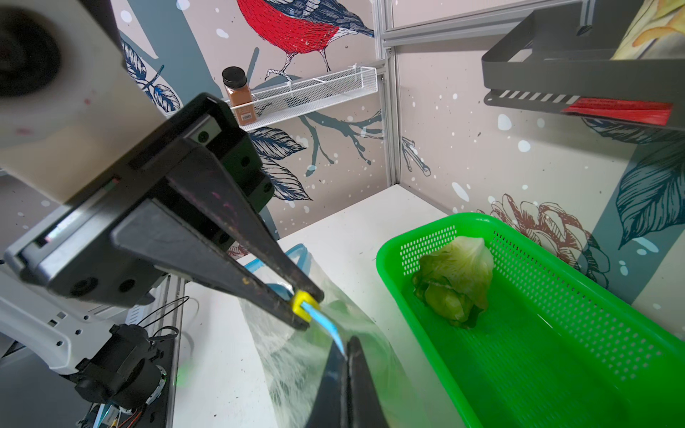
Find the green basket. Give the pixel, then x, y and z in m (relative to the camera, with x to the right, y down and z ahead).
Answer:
(556, 334), at (0.343, 0.185, 0.388)

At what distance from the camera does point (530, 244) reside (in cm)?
42.0

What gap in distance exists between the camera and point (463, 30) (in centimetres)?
45.7

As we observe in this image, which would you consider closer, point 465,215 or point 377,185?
point 465,215

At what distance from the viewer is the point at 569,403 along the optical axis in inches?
12.76

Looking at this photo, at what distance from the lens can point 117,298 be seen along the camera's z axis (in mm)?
110

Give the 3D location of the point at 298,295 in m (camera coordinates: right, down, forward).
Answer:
(-0.020, 0.034, 0.104)

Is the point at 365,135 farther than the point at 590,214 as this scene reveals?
Yes

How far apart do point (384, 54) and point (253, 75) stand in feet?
1.198

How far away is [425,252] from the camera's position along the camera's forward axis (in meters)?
0.518

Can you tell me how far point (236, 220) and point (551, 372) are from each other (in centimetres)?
48.3

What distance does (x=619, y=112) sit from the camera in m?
0.241

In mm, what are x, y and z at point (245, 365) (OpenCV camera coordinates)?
(-183, 268, 449)

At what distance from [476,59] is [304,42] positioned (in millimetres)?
403

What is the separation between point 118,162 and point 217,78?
0.562 m

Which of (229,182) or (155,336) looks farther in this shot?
(155,336)

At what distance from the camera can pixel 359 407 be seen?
0.062 metres

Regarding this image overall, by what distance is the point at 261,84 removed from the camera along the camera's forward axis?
60.2cm
